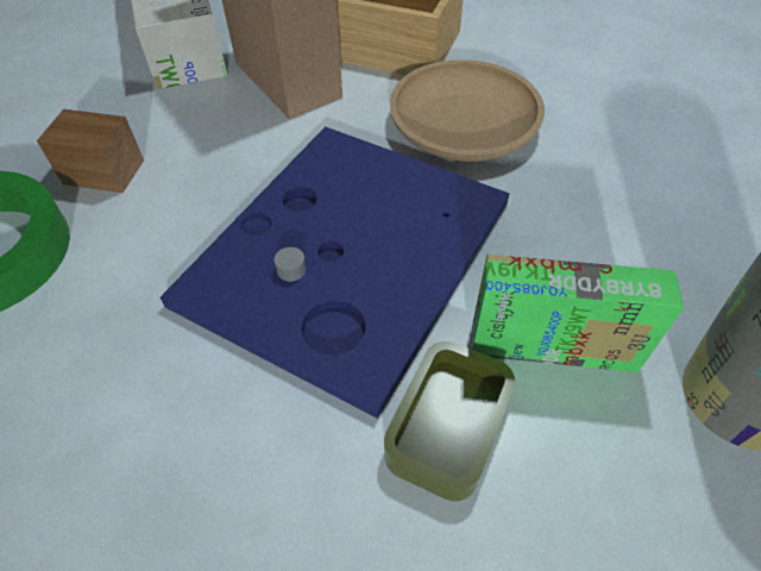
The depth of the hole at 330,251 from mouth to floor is 0.6 centimetres.
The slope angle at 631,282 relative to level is 0 degrees.
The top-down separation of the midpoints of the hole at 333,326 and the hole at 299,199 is 10.3 centimetres.
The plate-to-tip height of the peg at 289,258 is 1.1 centimetres.
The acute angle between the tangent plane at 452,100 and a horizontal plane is 1 degree.
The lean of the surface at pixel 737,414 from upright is 4 degrees.
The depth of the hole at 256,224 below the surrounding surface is 0.4 centimetres.
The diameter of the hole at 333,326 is 3.6 centimetres.
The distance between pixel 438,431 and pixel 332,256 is 12.9 centimetres.
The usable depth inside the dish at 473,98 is 1.7 centimetres.
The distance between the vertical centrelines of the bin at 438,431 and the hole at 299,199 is 17.6 centimetres.
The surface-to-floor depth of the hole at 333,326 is 0.7 centimetres.
